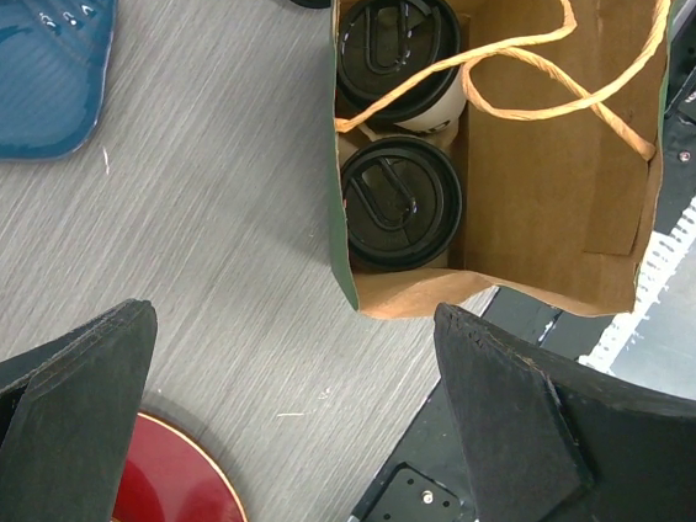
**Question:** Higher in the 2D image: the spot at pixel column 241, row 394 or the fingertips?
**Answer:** The fingertips.

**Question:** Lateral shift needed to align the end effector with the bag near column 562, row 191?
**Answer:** Right: 5.6 in.

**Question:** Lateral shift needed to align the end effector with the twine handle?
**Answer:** Right: 0.8 in.

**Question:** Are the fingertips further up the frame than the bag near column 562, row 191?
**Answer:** No.

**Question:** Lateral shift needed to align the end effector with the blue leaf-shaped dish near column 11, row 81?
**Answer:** Left: 10.1 in.

